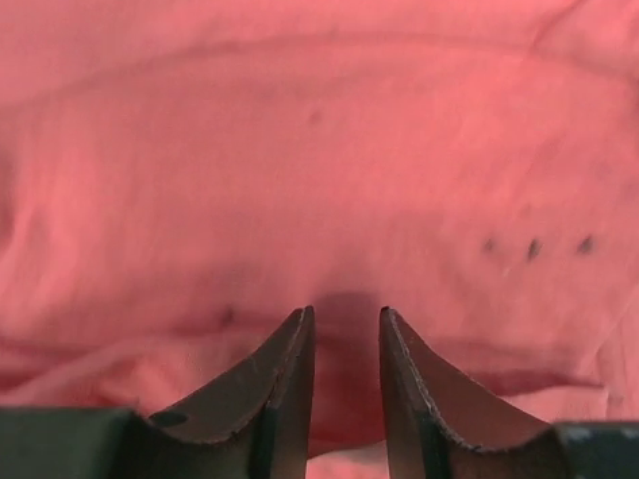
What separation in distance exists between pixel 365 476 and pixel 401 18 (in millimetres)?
146

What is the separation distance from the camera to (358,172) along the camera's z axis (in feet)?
0.50

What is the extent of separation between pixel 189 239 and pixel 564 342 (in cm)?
11.7

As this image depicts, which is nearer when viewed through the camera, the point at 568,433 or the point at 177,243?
the point at 568,433

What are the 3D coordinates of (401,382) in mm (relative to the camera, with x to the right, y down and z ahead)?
(15, 26, 94)

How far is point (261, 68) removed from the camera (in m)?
0.14

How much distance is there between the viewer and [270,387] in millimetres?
89

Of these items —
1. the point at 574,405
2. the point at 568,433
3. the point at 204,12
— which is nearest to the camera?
the point at 568,433

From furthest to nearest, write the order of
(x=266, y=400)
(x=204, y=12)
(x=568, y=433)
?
(x=204, y=12), (x=266, y=400), (x=568, y=433)

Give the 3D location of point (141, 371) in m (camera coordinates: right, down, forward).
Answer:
(-0.052, 0.039, 0.156)

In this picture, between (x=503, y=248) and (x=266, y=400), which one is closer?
(x=266, y=400)

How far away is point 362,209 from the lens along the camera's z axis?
153 millimetres

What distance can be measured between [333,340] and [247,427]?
0.299 feet

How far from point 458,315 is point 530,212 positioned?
0.04 meters

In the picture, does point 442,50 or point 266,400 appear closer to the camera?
point 266,400

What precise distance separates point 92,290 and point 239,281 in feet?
0.14

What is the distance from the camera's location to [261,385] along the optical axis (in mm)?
91

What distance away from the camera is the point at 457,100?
153 millimetres

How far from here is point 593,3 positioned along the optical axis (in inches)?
5.57

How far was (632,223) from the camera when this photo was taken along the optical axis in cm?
15.4

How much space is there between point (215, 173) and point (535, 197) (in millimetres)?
94

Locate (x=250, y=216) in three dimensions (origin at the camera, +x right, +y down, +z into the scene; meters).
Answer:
(-0.019, -0.006, 0.152)

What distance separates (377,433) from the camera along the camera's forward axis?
16.6 centimetres
